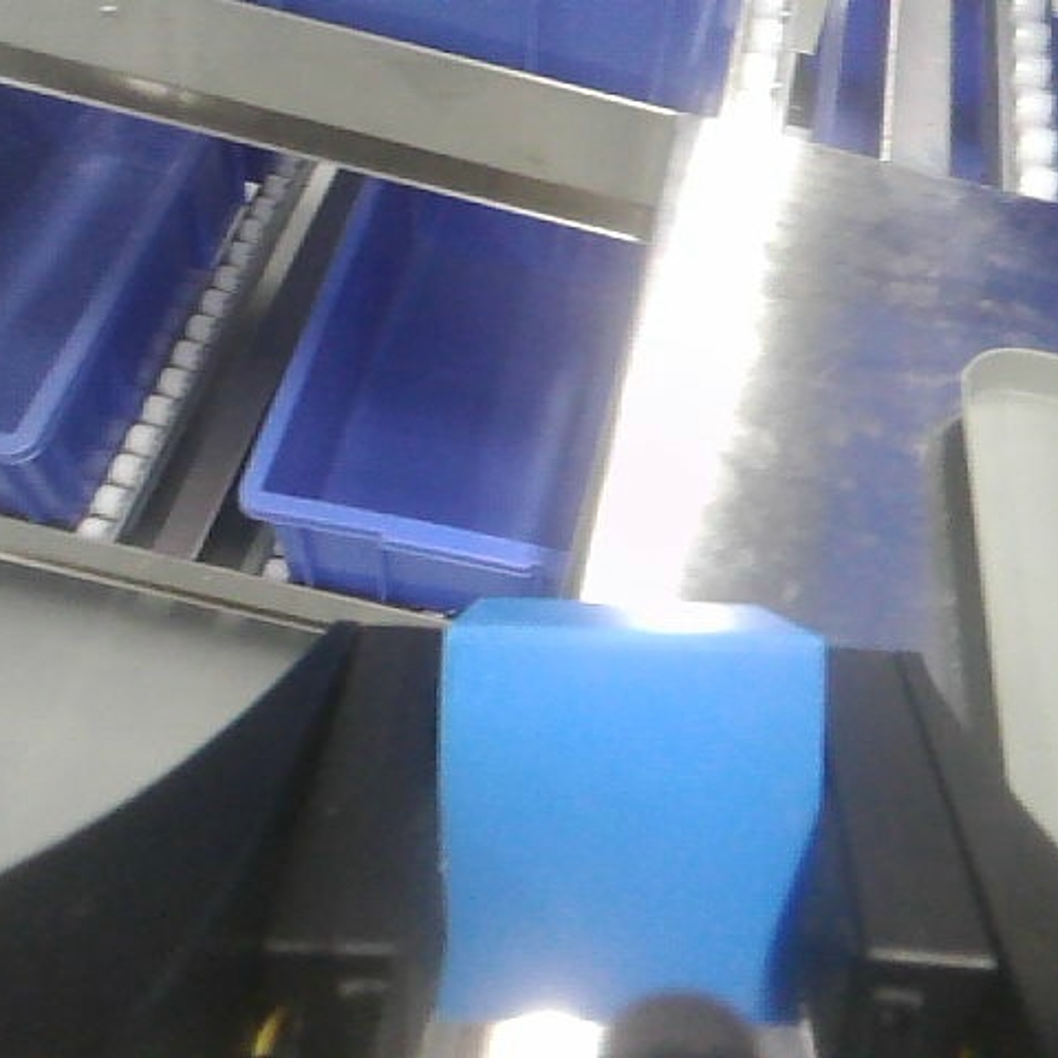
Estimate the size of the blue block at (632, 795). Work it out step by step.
Actual span ≈ 3.6 cm
Opposite edges: (631, 1000), (634, 610)
Span in the image = √((634 − 631)² + (1000 − 610)²) = 390 px
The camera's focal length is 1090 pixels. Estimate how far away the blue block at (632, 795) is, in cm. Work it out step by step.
Depth = focal length × actual span ÷ span in the image = 1090 × 3.6 ÷ 390 = 10.1 cm
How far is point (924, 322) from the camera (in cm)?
47.9
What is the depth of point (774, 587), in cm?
37.3
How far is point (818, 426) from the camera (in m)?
0.427
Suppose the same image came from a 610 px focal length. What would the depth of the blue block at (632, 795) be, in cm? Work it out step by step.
Depth = focal length × actual span ÷ span in the image = 610 × 3.6 ÷ 390 = 5.6 cm
